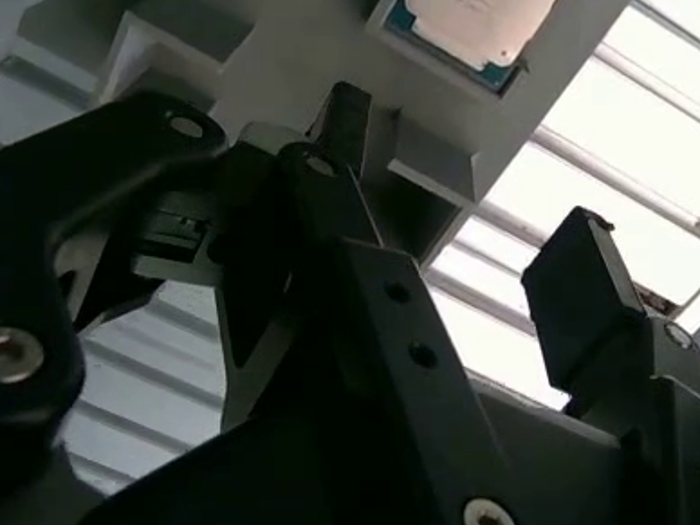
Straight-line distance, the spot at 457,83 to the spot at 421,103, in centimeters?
2.1 cm.
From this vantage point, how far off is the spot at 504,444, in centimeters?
8.1 cm.
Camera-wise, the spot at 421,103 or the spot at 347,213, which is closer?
The spot at 347,213.
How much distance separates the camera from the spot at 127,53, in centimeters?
22.9 cm.
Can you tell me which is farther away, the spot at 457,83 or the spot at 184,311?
The spot at 184,311.
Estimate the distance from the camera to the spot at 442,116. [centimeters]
26.3 cm.
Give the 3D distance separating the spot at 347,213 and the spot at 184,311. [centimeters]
24.5 cm.
